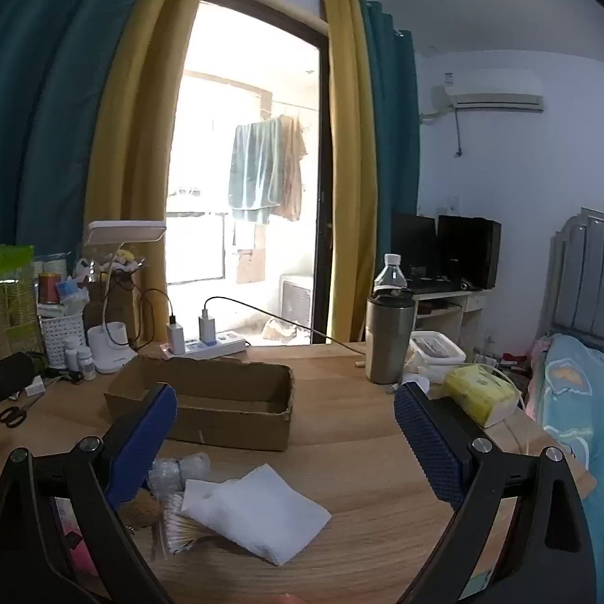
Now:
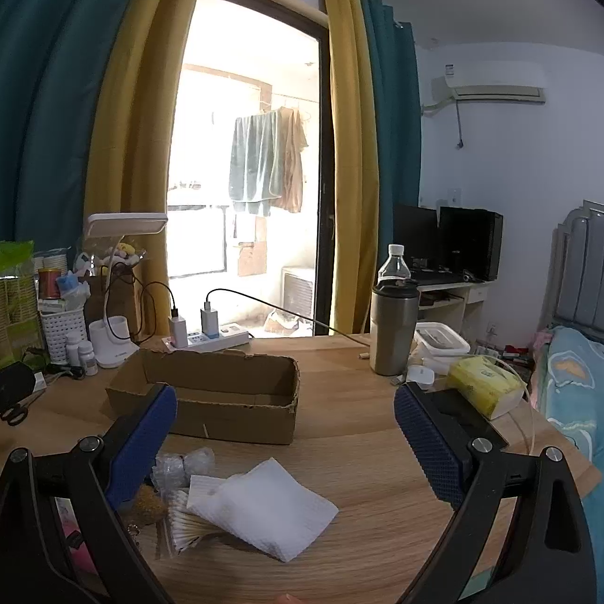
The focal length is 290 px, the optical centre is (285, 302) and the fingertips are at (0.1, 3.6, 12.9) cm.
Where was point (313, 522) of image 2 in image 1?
[306, 527]
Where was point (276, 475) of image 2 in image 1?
[270, 481]
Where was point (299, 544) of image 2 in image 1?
[291, 548]
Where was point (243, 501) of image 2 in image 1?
[237, 505]
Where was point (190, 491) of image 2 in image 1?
[185, 495]
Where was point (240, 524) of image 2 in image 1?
[234, 528]
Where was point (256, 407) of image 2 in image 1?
[251, 413]
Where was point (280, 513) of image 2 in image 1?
[273, 518]
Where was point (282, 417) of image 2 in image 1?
[276, 424]
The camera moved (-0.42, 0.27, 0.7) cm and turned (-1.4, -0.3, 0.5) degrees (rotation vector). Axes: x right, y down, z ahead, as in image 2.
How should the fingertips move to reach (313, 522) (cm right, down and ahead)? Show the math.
Match in image 1: (306, 527)
Lens distortion: too large to triangulate
Depth ≈ 21.3 cm
Right of the camera ≈ 2.7 cm
Down from the camera ≈ 20.7 cm
Offset = (right, down, depth) - fingertips = (2.7, 20.7, 21.3) - (0.1, 3.6, 12.9) = (2.6, 17.1, 8.4) cm
Would closing now pinch that exact spot? no
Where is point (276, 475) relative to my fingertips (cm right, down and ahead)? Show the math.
Match in image 1: (270, 481)
Lens distortion: too large to triangulate
Depth ≈ 25.7 cm
Right of the camera ≈ -0.9 cm
Down from the camera ≈ 17.7 cm
Offset = (right, down, depth) - fingertips = (-0.9, 17.7, 25.7) - (0.1, 3.6, 12.9) = (-1.0, 14.1, 12.8) cm
Would closing now pinch that exact spot? no
